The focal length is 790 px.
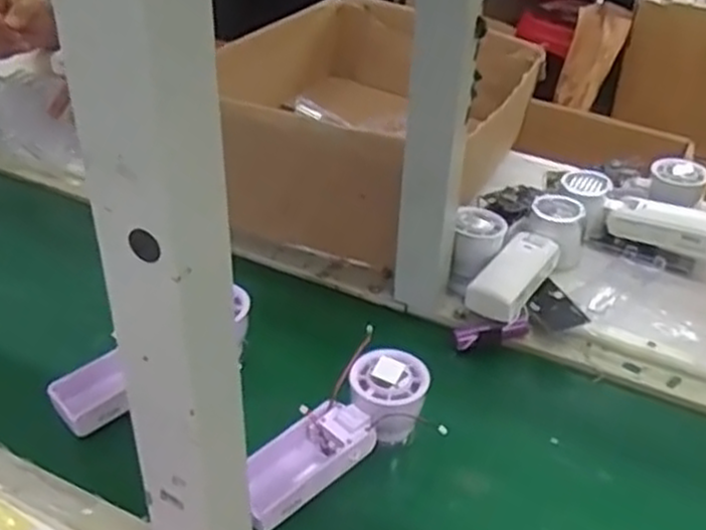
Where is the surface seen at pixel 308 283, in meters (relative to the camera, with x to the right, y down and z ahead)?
(-0.043, 0.017, 0.757)

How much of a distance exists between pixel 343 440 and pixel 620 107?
1.593m

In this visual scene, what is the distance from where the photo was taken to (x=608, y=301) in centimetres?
71.8

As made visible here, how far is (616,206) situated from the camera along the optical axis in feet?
2.616

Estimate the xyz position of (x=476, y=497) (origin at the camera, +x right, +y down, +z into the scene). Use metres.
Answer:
(0.089, 0.167, 0.570)

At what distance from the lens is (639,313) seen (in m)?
0.715

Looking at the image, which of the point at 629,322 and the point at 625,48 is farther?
the point at 625,48

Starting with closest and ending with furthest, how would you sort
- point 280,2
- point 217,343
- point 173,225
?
point 173,225 → point 217,343 → point 280,2

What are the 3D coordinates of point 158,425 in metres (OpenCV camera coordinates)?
(-0.096, 0.079, 0.392)

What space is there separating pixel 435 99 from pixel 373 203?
179 millimetres

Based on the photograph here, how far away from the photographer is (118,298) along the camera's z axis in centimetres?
35.2

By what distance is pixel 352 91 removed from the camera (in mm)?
1119

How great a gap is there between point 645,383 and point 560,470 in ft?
0.422

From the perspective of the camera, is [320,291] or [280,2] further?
[280,2]

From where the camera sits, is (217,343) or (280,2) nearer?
(217,343)

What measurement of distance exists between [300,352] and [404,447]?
143mm

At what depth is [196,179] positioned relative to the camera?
324 millimetres

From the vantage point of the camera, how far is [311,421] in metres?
0.578

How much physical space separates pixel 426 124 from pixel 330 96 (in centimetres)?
50.0

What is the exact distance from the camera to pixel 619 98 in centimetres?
192.3

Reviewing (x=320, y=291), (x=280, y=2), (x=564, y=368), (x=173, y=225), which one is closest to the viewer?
(x=173, y=225)

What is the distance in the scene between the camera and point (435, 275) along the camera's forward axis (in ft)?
2.334

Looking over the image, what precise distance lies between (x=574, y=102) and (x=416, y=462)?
1.592m
